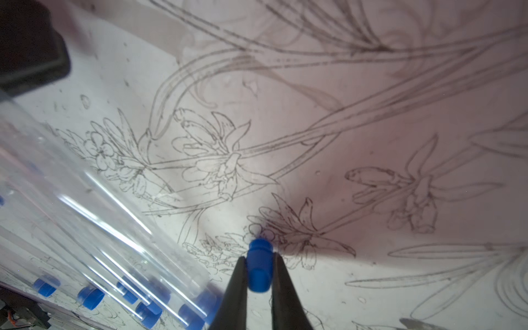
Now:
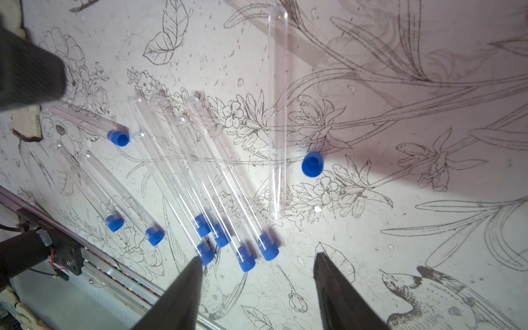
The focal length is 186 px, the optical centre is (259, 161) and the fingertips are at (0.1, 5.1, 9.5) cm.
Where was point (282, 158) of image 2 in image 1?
[189, 204]
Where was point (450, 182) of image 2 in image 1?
[439, 219]
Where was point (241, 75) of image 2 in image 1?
[81, 89]
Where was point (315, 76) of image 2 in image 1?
[186, 74]
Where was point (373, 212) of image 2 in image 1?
[330, 263]
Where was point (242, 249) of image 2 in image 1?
[185, 310]
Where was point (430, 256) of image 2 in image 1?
[416, 308]
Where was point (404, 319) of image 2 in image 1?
out of view
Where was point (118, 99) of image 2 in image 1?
out of view
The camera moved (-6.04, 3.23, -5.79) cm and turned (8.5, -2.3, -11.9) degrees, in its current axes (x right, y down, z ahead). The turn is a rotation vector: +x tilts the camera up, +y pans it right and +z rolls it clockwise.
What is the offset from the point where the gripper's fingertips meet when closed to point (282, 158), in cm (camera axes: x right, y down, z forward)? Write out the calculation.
Match in image 1: (189, 204)
Lens distortion: small
With the camera's turn undone = (189, 204) rotated by (-8.5, 2.3, 11.9) degrees = (184, 218)
Parallax in x = 184 - 282 = -98 px
Pixels from centre = 184 - 259 = -75 px
Depth = (focal length * move right - pixels from centre * move ahead) / parallax = (186 * (-6.04) - (-75) * (-5.79)) / (-98) = (-1123.44 - 434.25) / (-98) = -1557.69 / (-98) = 15.9 cm
Right of the camera = (x - centre x) * depth / focal length = (282 - 259) * 15.9 / 186 = 2.0 cm
Down from the camera = (y - centre y) * depth / focal length = (158 - 161) * 15.9 / 186 = -0.3 cm
Offset = (right, down, depth) - fingertips = (2.0, -0.3, 15.9) - (0.1, 5.1, 9.5) = (1.9, -5.4, 6.4) cm
Would the fingertips close on that exact spot? no
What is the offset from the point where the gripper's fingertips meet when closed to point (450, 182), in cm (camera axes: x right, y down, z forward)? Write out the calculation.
Match in image 1: (439, 219)
Lens distortion: small
With the camera's turn undone = (439, 219) rotated by (-8.5, 2.3, 11.9) degrees = (448, 296)
Parallax in y = 296 - 182 = 114 px
Pixels from centre = 296 - 161 = 135 px
Depth = (focal length * move down - pixels from centre * move ahead) / parallax = (186 * 3.23 - 135 * (-5.79)) / 114 = (600.78 - (-781.65)) / 114 = 1382.43 / 114 = 12.1 cm
Right of the camera = (x - centre x) * depth / focal length = (450 - 259) * 12.1 / 186 = 12.4 cm
Down from the camera = (y - centre y) * depth / focal length = (182 - 161) * 12.1 / 186 = 1.4 cm
Offset = (right, down, depth) - fingertips = (12.4, 1.4, 12.1) - (0.1, 5.1, 9.5) = (12.3, -3.7, 2.6) cm
Would the fingertips close on that exact spot? no
